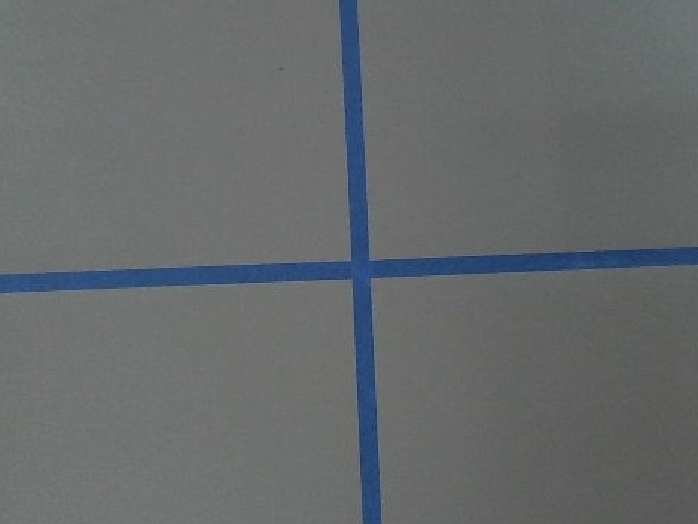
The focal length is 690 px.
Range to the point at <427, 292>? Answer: 37.5 centimeters
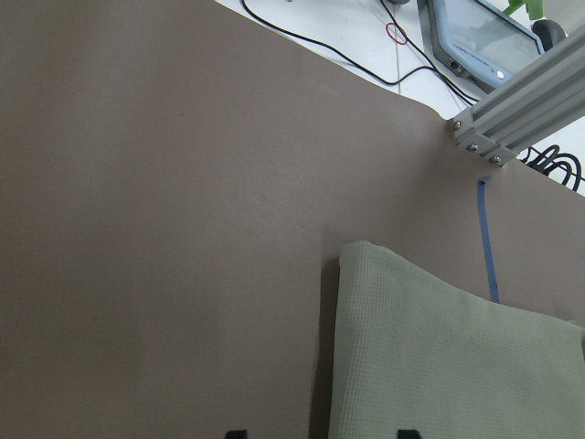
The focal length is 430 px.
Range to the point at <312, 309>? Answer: 26.1 centimeters
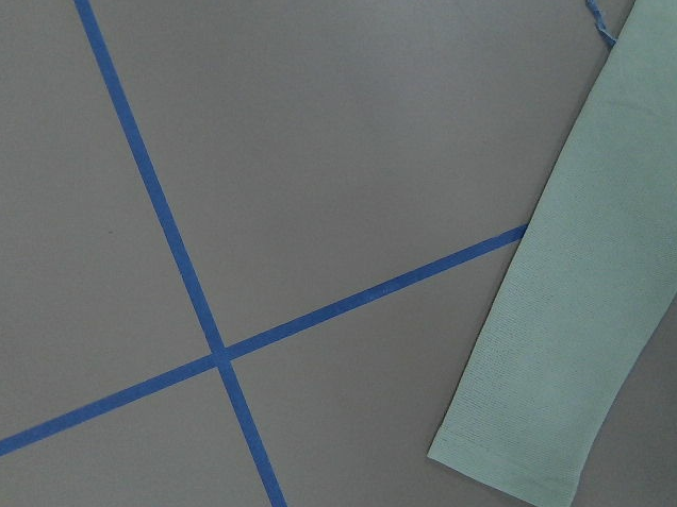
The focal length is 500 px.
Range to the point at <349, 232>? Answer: 38.4 centimeters
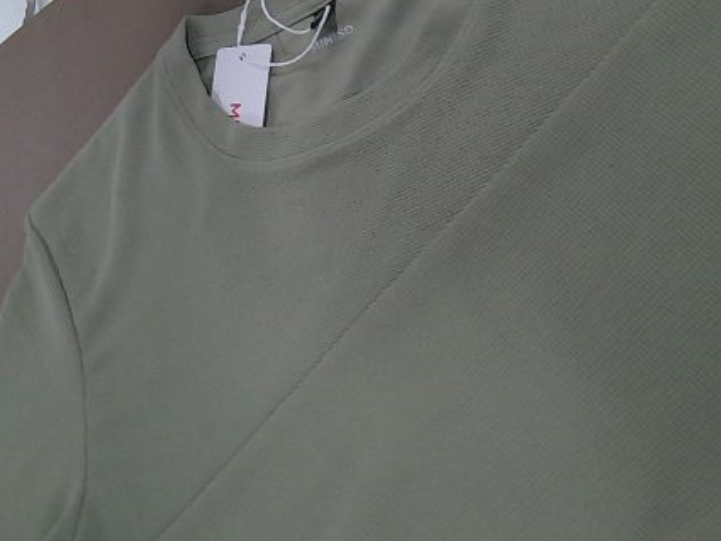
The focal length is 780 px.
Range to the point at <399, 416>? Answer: 36.6 centimeters
